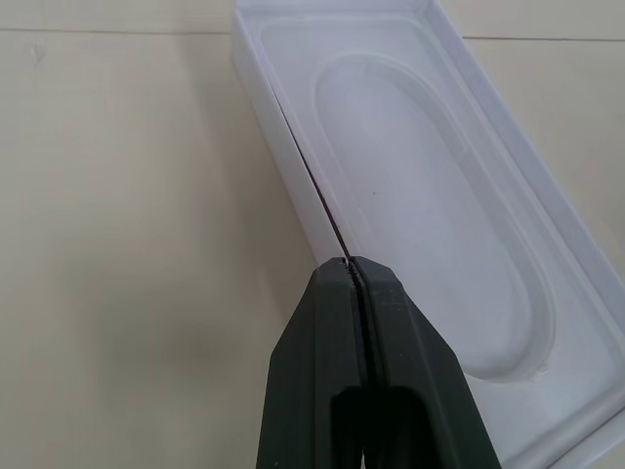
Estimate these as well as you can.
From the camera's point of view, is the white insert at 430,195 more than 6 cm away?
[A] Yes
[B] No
A
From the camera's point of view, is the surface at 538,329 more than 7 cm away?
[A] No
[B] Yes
B
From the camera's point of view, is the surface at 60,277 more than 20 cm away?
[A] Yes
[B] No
B
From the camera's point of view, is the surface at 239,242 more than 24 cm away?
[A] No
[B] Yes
A
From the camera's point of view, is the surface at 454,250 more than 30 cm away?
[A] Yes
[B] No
B
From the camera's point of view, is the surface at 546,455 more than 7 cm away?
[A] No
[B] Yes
B
